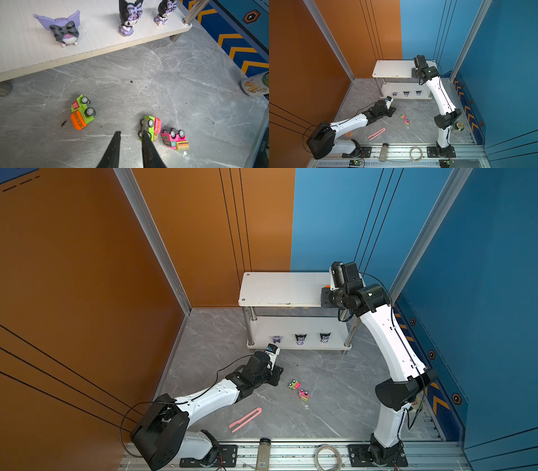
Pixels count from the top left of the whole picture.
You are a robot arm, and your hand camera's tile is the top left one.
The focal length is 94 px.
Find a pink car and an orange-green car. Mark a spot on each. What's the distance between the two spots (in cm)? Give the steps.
Pink car: pixel (174, 138), depth ≈ 18.9 cm
Orange-green car: pixel (82, 112), depth ≈ 16.3 cm
Gap across the image ≈ 18.1 cm
Depth gap = 18.9 - 16.3 = 2.6 cm
Distance = √(gap across the image² + depth gap²) = √(18.1² + 2.6²) = 18.3 cm
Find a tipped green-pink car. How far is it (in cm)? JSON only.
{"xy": [150, 127], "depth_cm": 18.3}
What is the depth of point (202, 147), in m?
0.227
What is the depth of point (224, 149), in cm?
24.2
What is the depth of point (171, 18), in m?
0.286
